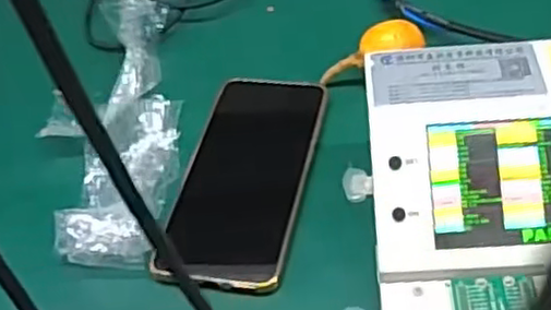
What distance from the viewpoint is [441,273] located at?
362mm

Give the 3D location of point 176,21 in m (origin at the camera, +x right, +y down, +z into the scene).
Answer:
(-0.076, -0.104, 0.567)

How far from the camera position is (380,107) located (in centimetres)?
37.4

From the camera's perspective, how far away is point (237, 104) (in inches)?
19.59

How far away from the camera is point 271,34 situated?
0.566 metres

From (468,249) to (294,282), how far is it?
111 millimetres

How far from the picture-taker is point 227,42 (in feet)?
1.847

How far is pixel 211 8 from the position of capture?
0.580 metres

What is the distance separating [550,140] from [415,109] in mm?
70

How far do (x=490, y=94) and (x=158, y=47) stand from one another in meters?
0.275

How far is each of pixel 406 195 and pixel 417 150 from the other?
0.94 inches

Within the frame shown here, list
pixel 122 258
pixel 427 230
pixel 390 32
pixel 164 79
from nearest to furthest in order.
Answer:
pixel 427 230
pixel 122 258
pixel 390 32
pixel 164 79

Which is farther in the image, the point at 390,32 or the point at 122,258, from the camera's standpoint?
the point at 390,32

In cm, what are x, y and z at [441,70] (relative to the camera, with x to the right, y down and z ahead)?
(8.9, -4.6, 38.6)

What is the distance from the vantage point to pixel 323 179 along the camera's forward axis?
0.451m

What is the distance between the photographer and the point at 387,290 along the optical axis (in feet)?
1.203

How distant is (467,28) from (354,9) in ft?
0.315

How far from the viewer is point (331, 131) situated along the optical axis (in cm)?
46.8

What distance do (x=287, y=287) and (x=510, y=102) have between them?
164mm

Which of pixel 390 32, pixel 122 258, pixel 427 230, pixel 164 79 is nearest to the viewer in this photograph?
pixel 427 230

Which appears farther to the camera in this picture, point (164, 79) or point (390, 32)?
point (164, 79)

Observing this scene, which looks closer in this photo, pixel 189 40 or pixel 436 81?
pixel 436 81

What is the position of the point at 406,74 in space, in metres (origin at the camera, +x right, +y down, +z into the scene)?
(0.070, -0.043, 0.387)
